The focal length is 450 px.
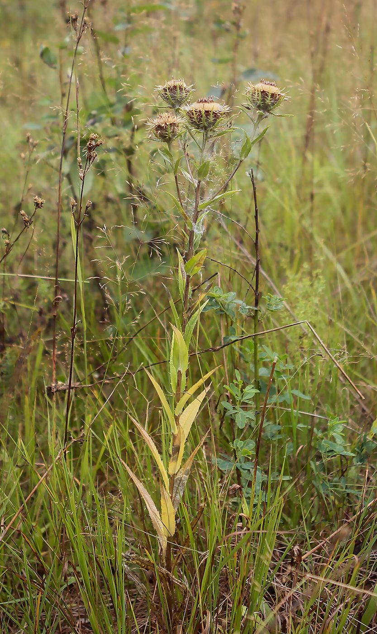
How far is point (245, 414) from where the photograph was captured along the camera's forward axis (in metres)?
1.22

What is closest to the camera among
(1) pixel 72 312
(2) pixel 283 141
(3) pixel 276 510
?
(3) pixel 276 510

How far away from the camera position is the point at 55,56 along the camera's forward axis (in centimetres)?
212

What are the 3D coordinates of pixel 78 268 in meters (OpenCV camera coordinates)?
(-0.41, -0.18, 1.68)

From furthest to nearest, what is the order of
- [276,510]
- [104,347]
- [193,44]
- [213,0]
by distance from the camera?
[213,0] > [193,44] > [104,347] > [276,510]

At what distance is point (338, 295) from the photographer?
212cm

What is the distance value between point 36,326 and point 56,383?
24.7 inches

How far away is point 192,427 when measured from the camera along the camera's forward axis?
1.37 meters

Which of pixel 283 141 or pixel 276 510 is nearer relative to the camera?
pixel 276 510

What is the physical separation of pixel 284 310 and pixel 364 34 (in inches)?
153

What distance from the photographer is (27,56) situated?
4.62m

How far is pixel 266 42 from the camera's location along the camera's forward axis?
330 cm

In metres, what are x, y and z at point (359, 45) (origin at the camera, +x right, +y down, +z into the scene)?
(0.72, -1.15, 1.92)

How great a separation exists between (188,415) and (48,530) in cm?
83

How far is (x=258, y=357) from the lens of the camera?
1.41 metres

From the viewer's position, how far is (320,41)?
3.92 m

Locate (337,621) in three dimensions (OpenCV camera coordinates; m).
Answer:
(0.35, 0.71, 1.06)

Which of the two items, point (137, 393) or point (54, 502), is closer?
point (54, 502)

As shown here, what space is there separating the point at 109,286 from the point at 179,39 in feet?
7.11

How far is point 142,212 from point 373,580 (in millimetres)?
1522

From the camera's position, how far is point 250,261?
1873 millimetres

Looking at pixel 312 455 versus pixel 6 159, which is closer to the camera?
pixel 312 455

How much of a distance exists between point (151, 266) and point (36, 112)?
3.06 m
